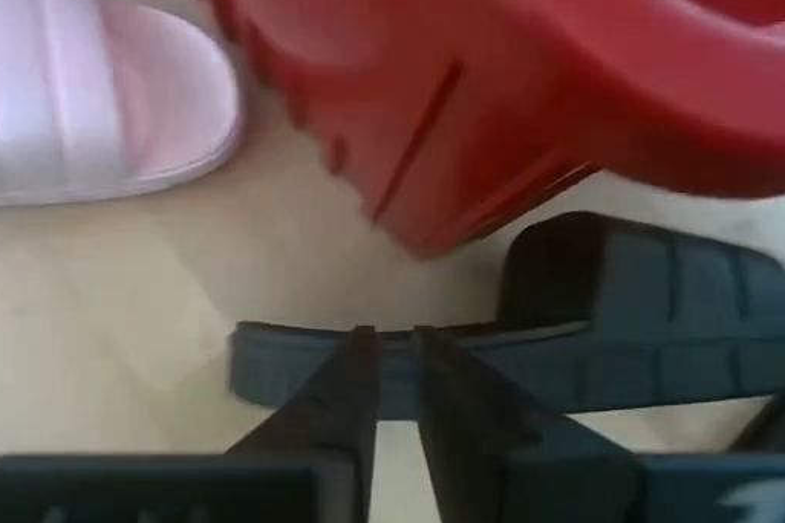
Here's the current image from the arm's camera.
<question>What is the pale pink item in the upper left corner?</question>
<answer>A slide sandal</answer>
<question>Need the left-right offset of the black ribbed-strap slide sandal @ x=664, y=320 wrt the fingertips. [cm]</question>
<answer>Right: 9 centimetres.</answer>
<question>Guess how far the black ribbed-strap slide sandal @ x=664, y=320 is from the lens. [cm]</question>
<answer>17 centimetres.</answer>
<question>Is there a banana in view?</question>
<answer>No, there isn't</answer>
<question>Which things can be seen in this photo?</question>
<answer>Pink sandal, black sandal, red object, gripper</answer>
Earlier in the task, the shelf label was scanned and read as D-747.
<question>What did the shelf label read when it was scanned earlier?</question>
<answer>The shelf label read D-747.</answer>
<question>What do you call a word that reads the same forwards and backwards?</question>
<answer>A word that reads the same both ways is called a palindrome.</answer>
